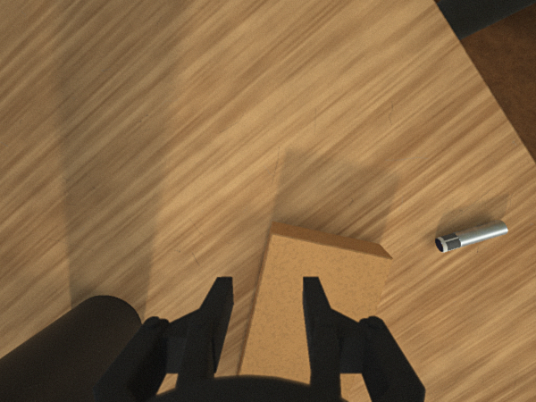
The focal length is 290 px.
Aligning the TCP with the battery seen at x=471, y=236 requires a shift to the right.
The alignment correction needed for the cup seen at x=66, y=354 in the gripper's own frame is 10.7 cm left and 4.9 cm down.
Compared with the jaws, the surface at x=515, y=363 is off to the right.
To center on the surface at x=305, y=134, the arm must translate right.
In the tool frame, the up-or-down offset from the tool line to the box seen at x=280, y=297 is 3.9 cm down.
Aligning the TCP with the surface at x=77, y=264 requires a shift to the left.
